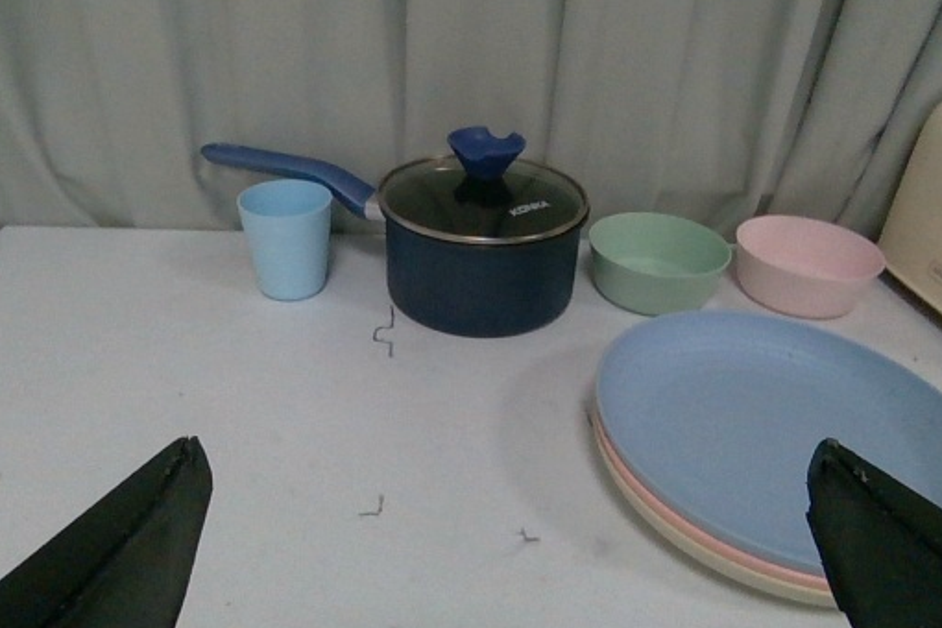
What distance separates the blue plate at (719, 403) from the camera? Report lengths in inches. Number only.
19.4
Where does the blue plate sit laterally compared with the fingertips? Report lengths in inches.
right: 7.4
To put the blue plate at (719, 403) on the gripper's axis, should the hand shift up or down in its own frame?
down
